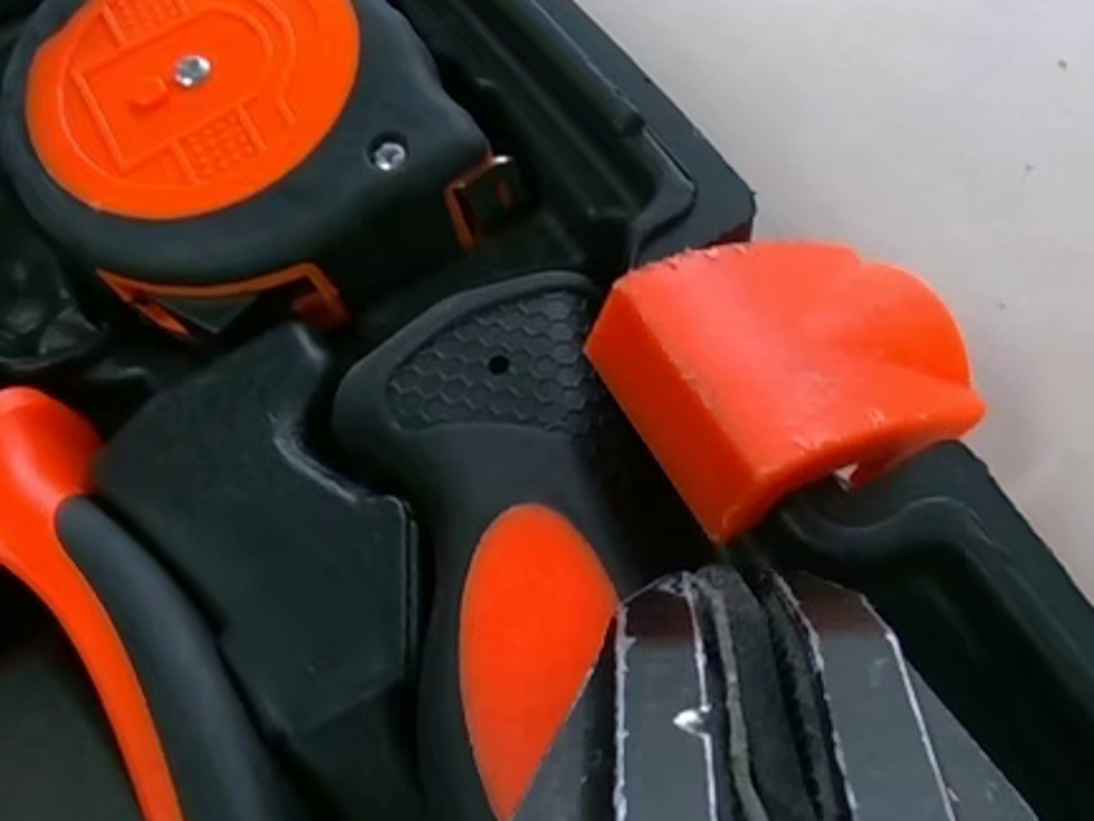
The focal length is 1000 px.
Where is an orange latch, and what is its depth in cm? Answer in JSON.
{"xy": [781, 375], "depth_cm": 10.3}
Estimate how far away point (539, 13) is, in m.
0.133
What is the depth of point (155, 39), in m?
0.136
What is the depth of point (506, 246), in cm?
13.9
